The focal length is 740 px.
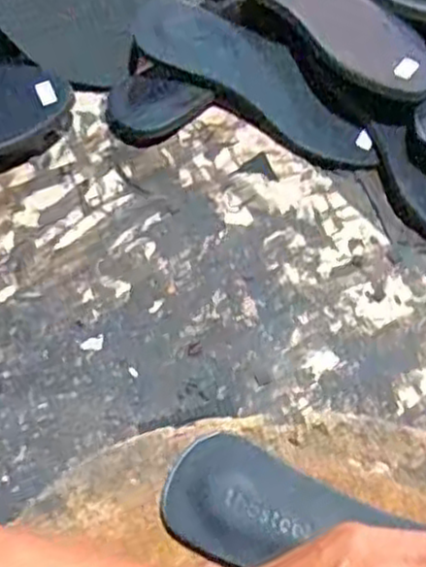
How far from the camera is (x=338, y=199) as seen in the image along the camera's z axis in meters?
0.618

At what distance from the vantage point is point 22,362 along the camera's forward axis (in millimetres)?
566

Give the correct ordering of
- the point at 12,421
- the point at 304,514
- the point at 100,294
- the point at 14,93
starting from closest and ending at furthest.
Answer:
1. the point at 304,514
2. the point at 12,421
3. the point at 100,294
4. the point at 14,93

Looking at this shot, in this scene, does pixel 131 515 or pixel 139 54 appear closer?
pixel 131 515

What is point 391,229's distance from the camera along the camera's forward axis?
1.968ft

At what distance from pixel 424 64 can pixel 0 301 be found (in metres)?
0.391

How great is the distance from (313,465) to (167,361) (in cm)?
16.2

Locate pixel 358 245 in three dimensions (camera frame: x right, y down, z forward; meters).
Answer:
(0.117, -0.030, 0.592)

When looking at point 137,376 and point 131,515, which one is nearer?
point 131,515

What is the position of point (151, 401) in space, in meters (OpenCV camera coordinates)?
(-0.044, 0.086, 0.541)

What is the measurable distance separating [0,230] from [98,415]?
18.8cm

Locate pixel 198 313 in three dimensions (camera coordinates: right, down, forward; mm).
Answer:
(-11, 23, 573)

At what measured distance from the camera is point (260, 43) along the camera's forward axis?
0.663 meters

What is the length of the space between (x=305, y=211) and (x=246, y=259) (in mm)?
68

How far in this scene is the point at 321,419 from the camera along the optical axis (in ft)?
1.452

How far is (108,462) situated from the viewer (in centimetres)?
44.0

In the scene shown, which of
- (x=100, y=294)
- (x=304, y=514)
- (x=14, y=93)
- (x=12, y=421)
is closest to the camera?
(x=304, y=514)

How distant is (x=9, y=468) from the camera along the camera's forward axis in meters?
0.520

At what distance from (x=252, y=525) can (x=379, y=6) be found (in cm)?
44.7

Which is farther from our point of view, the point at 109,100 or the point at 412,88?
the point at 109,100

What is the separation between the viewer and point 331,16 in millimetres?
641

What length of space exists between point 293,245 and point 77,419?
0.216 m

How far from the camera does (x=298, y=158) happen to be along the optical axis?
640 millimetres
